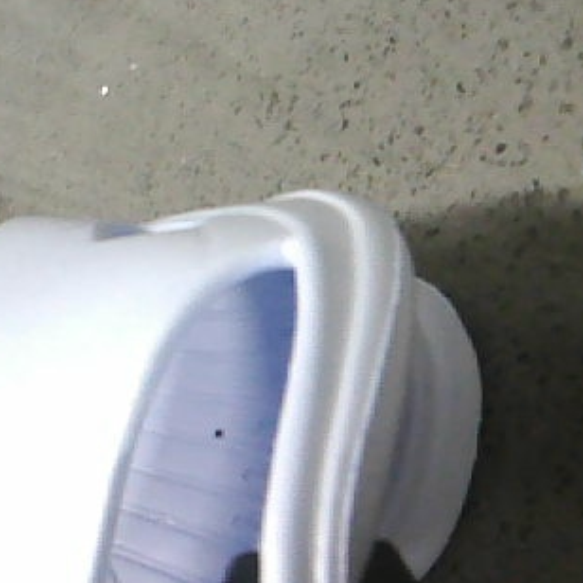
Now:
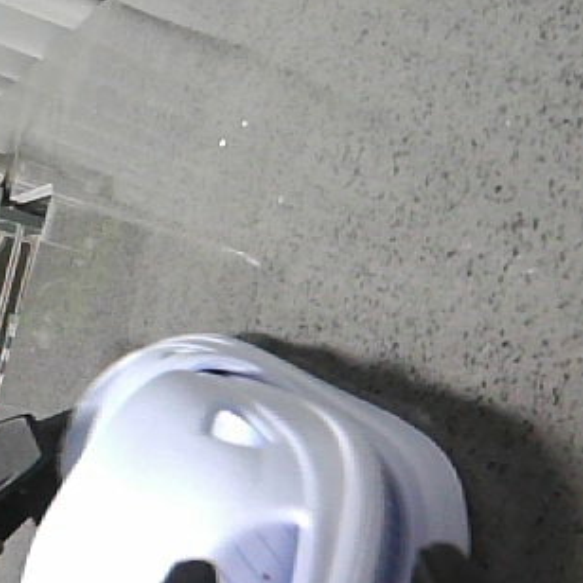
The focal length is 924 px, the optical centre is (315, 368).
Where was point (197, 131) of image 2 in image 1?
[65, 85]
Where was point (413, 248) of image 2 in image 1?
hidden
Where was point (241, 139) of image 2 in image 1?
[119, 95]
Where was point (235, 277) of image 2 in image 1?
hidden
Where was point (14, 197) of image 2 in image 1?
out of view
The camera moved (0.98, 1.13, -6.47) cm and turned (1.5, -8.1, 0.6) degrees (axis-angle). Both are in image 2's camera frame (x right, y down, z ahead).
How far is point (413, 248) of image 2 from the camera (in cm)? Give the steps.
In image 1: hidden, so can't triangulate
Depth by eye ≈ 31.4 cm
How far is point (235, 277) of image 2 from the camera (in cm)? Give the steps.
In image 1: hidden, so can't triangulate
Depth by eye ≈ 44.1 cm
